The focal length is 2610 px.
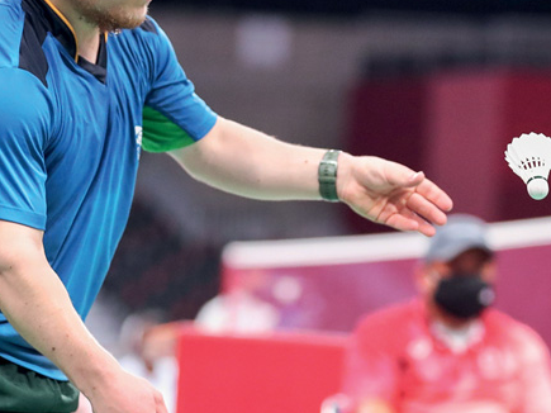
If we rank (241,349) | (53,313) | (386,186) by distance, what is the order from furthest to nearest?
1. (241,349)
2. (386,186)
3. (53,313)

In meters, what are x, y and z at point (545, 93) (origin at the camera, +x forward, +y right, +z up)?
(26.32, 2.72, 1.14)

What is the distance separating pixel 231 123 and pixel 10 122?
1.17 metres

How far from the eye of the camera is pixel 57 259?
3960 mm

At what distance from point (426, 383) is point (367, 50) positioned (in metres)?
23.4

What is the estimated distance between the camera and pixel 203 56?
105 feet

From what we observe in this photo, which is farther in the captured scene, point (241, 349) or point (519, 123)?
point (519, 123)

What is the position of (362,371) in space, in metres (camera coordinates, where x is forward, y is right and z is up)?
(8.46, 0.28, -0.54)

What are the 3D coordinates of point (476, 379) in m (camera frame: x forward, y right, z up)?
(8.56, 0.66, -0.57)

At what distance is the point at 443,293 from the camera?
8.54 m

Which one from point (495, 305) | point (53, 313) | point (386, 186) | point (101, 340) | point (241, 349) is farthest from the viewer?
point (101, 340)

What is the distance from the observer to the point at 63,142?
12.4ft

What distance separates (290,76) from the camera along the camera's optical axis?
106 feet

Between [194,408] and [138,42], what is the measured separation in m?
2.27

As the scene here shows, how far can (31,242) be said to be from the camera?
11.6 feet

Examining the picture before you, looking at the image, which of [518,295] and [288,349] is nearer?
[288,349]

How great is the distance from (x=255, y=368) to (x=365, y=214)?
190 centimetres

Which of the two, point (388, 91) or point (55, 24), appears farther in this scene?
point (388, 91)

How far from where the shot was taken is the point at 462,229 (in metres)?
8.75

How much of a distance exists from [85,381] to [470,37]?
25.3m

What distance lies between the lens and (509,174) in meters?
26.5

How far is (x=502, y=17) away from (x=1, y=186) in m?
27.3

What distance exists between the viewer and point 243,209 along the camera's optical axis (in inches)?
1221
